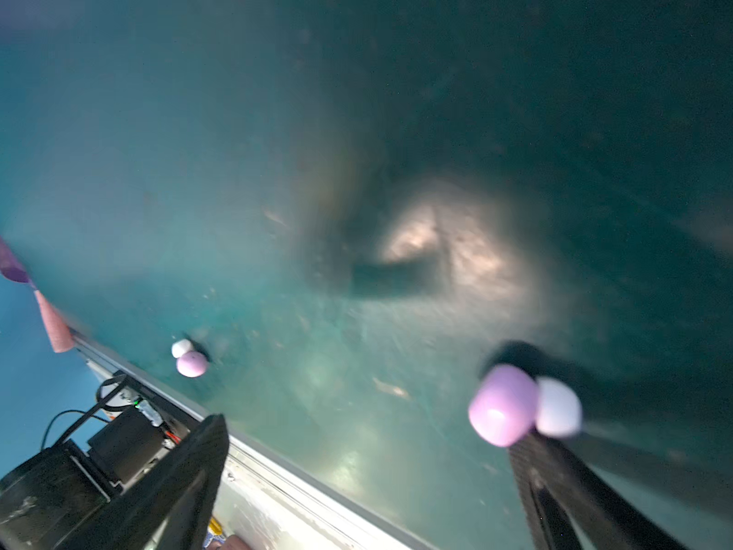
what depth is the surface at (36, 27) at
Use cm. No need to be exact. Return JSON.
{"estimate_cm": 13}
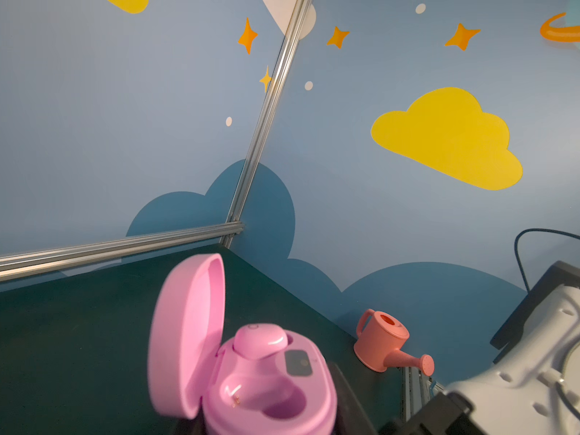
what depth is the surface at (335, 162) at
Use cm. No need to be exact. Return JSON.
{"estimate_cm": 75}
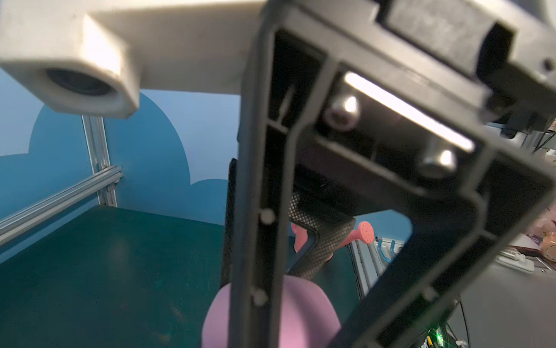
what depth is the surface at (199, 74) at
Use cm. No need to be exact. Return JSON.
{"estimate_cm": 9}
